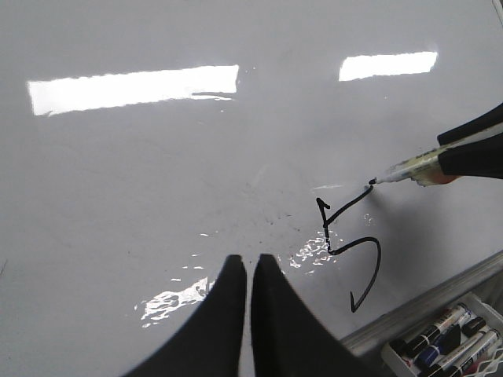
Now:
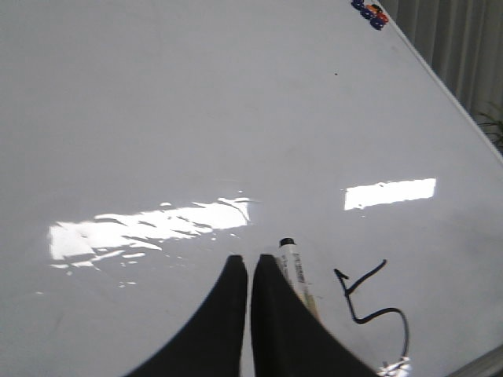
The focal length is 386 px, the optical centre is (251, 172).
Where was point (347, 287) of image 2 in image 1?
[327, 217]
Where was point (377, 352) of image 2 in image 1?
[346, 282]
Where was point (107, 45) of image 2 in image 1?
out of view
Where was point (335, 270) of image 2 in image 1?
[317, 199]
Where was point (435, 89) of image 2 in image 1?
out of view
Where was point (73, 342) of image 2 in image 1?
[23, 290]
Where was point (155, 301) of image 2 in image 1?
[116, 241]
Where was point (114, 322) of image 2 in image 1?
[69, 266]
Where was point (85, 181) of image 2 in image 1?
[24, 91]
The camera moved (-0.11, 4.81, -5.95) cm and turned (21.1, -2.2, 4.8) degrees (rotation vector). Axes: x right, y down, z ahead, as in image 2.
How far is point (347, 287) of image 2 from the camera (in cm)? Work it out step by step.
Same point in image 1: (327, 217)
Lens distortion: small
Without the rotation = (327, 217) rotated by (-21.1, 2.2, -4.8) degrees = (363, 368)
Parallax in y = 368 - 287 = 81 px
Pixels from centre = 368 - 172 = 196 px
Depth = (focal length × move down - pixels from centre × move ahead) / parallax = (386 × 4.81 - 196 × (-5.95)) / 81 = (1856.66 - (-1166.2)) / 81 = 3022.86 / 81 = 37.3 cm
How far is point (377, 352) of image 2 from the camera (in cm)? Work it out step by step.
Same point in image 1: (346, 282)
Lens distortion: small
Without the rotation = (346, 282) rotated by (-21.1, 2.2, -4.8) degrees = (401, 454)
Parallax in y = 454 - 352 = 102 px
Pixels from centre = 454 - 172 = 282 px
Depth = (focal length × move down - pixels from centre × move ahead) / parallax = (386 × 4.81 - 282 × (-5.95)) / 102 = (1856.66 - (-1677.9)) / 102 = 3534.56 / 102 = 34.7 cm
